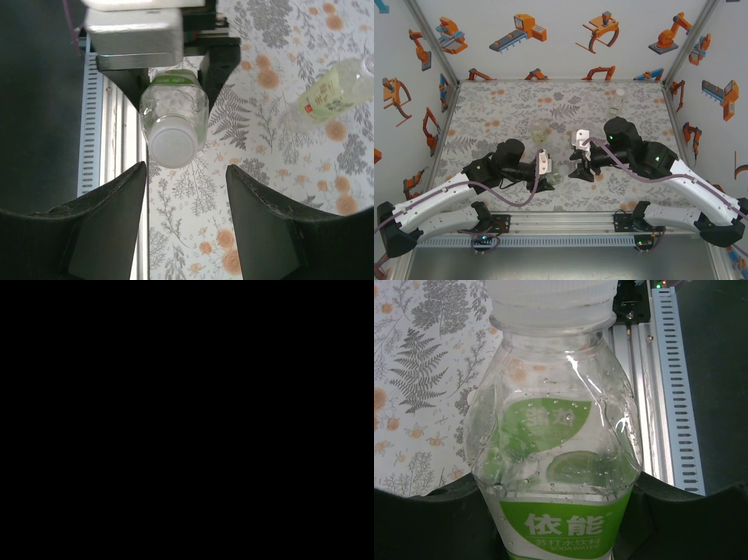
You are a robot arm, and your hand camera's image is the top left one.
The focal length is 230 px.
In order to align with the yellowish bottle @ x=333, y=94, should the arm translate left or right?

right

Teleop check — nudging the hand 9 cm forward, would it still be short of the yellowish bottle @ x=333, y=94? Return a boolean.

true

